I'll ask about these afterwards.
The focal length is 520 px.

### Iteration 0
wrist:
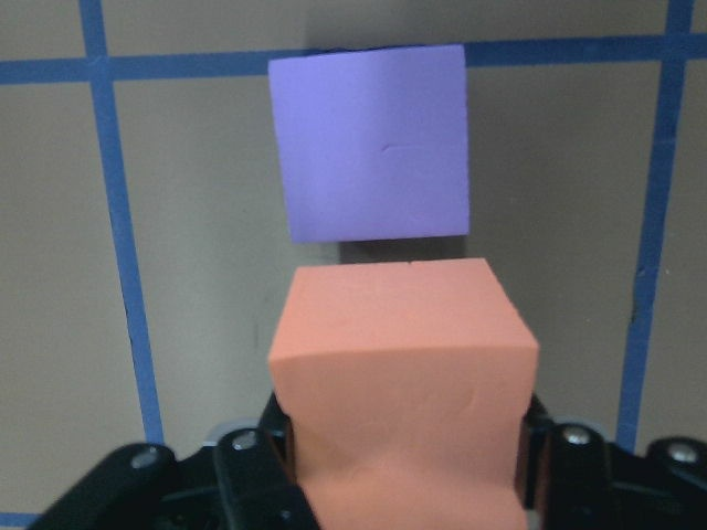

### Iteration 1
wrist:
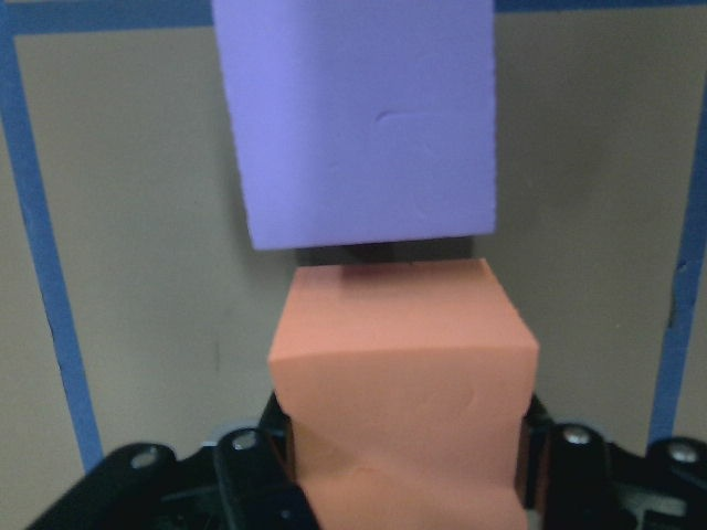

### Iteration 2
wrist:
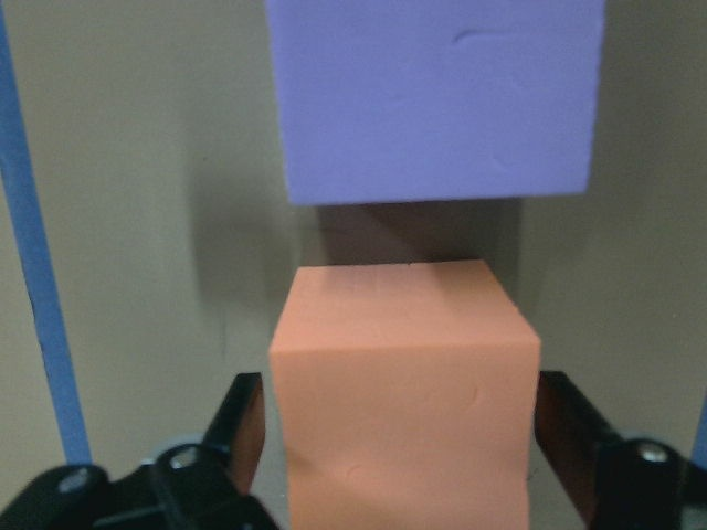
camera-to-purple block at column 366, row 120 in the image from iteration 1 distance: 4.6 inches
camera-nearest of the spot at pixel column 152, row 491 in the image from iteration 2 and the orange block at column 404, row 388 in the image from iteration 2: the spot at pixel column 152, row 491 in the image from iteration 2
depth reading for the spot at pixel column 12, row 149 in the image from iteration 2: 6.2 inches
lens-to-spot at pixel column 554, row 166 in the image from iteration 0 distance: 8.7 inches
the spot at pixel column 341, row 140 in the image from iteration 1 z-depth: 4.6 inches
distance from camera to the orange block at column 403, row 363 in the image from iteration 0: 4.7 inches
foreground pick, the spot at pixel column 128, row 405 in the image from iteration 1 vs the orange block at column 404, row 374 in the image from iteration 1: the orange block at column 404, row 374 in the image from iteration 1
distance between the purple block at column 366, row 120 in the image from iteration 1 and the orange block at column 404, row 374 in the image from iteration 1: 2.3 inches
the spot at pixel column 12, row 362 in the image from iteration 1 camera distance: 8.0 inches
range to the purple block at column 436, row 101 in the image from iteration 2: 3.8 inches
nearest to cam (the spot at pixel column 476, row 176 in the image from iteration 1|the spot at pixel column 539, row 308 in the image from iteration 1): the spot at pixel column 476, row 176 in the image from iteration 1
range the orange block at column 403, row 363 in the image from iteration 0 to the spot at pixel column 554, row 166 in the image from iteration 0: 5.5 inches
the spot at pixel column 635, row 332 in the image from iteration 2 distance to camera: 7.2 inches
